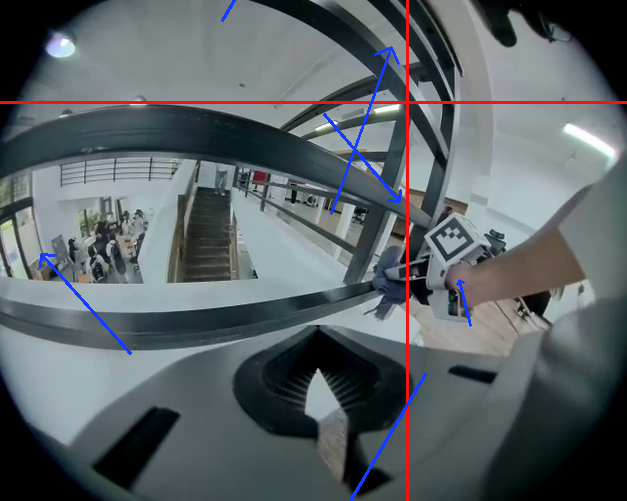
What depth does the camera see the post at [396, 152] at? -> 0.39 metres
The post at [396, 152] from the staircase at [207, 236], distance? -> 4.53 metres
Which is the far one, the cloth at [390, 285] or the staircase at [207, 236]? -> the staircase
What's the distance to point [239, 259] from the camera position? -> 3.17 metres
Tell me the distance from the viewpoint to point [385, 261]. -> 0.33 metres
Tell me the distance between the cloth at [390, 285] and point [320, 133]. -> 0.88 metres
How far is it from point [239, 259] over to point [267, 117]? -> 5.20 metres
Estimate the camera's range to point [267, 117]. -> 4.16 metres
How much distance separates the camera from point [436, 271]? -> 0.21 metres
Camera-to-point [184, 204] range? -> 2.97 metres
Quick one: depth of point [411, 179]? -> 3.49 metres
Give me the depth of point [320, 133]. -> 0.72 metres
